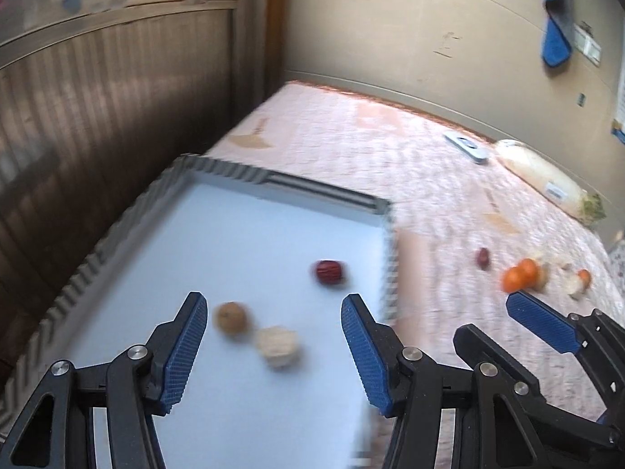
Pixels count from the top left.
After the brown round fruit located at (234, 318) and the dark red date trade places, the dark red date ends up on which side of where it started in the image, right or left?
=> left
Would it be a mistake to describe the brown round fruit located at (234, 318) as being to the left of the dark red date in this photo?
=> no
